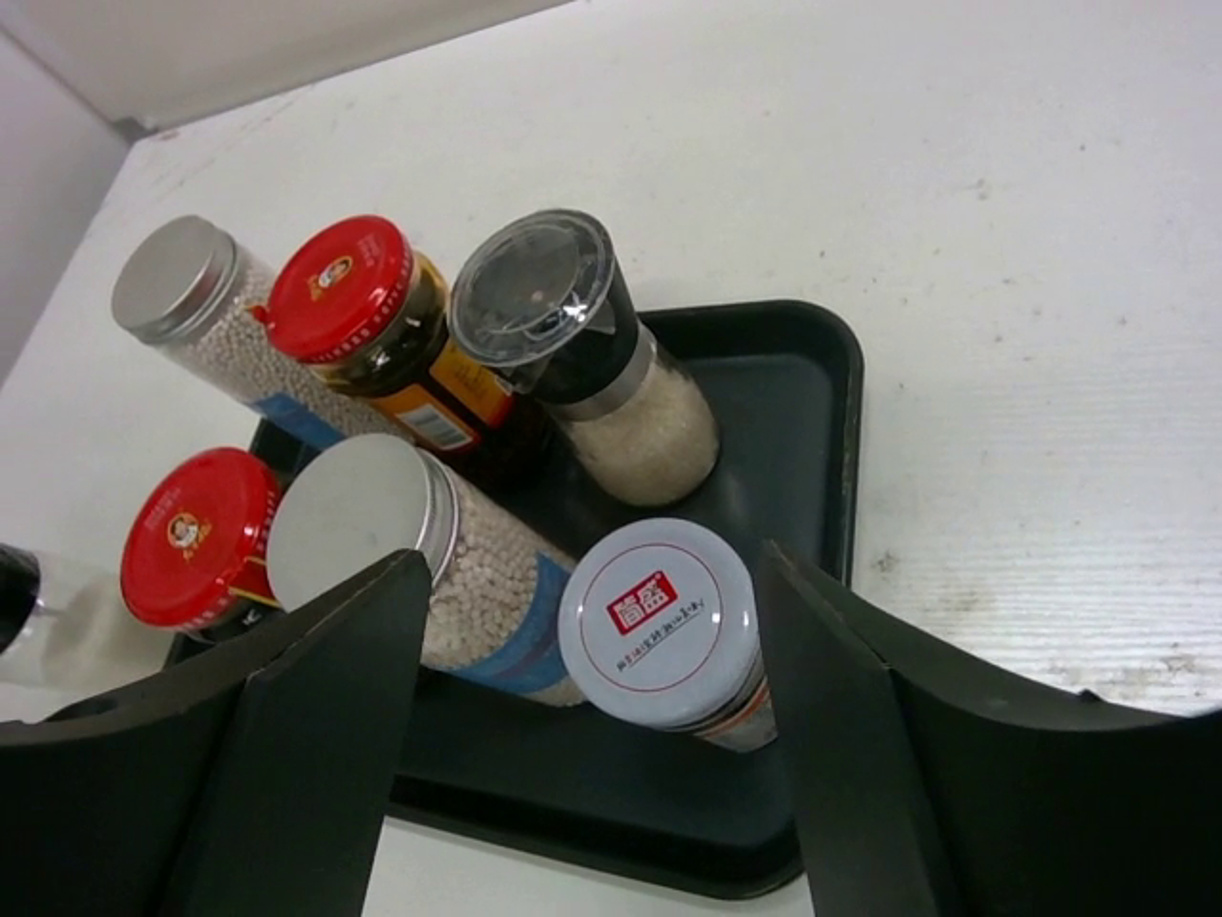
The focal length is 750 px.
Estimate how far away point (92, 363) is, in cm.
60.1
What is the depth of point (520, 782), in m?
0.314
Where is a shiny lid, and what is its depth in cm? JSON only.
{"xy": [172, 285], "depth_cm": 30.3}
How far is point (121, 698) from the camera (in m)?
0.078
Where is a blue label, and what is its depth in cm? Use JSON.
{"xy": [527, 663], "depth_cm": 25.6}
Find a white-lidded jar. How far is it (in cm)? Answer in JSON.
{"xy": [659, 625], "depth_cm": 21.9}
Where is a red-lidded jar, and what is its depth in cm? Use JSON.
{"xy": [358, 304], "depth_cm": 27.2}
